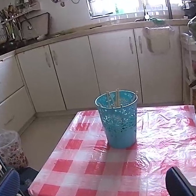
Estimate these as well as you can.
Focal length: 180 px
the teal cup at pixel (117, 118) breadth: 11.2 cm.
camera depth of the teal cup at pixel (117, 118): 52.7 cm.
the teal cup at pixel (117, 118) max extent: 19.6 cm.
